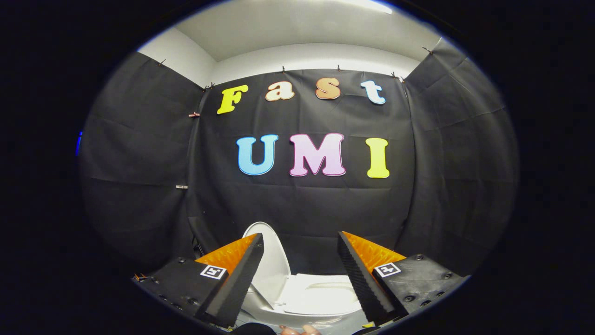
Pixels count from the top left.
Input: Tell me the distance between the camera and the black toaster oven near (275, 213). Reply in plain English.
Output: This image doesn't seem to have a black toaster oven in it.
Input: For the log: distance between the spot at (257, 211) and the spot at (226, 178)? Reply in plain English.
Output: It comes to 14.0 in.
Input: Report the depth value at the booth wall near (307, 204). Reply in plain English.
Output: Somewhere near 37.0 in.
